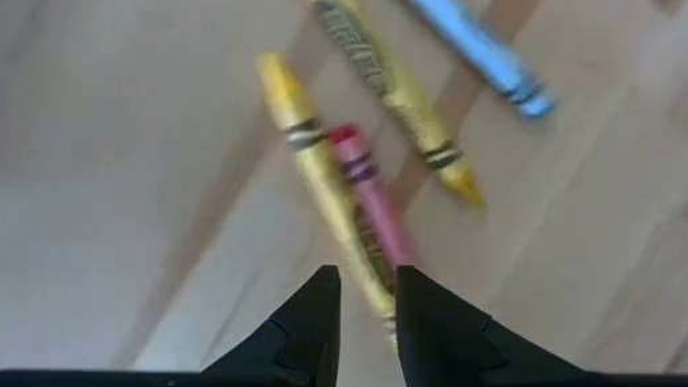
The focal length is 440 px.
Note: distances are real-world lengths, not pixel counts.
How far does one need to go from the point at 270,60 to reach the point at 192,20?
2.0cm

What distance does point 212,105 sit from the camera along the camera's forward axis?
0.11 metres

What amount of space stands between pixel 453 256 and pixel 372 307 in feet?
0.10

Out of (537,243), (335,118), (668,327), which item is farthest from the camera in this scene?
(668,327)

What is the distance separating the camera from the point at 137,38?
10.1 centimetres

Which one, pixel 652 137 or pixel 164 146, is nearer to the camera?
pixel 164 146

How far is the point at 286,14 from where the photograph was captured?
0.11 metres

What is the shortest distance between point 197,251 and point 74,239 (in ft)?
0.10

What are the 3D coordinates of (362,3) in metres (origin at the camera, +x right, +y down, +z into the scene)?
(0.005, -0.049, 0.115)

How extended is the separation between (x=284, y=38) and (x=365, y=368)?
9.9 cm

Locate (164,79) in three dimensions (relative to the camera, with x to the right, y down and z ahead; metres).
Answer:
(-0.043, -0.027, 0.104)

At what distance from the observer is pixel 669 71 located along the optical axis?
0.15m

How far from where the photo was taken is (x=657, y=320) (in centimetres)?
16.7

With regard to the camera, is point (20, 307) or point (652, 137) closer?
point (20, 307)

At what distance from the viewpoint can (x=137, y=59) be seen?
0.10 metres

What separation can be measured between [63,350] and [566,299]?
0.16 metres

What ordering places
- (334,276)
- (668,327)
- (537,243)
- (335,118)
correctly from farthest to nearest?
(668,327) > (537,243) > (335,118) > (334,276)

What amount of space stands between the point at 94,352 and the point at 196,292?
0.03 meters

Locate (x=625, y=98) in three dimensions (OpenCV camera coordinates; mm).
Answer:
(92, -31, 145)

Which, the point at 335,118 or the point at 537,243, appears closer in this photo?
the point at 335,118

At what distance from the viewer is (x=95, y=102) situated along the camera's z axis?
3.97 inches

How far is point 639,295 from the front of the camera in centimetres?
16.2

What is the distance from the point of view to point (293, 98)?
0.11 meters
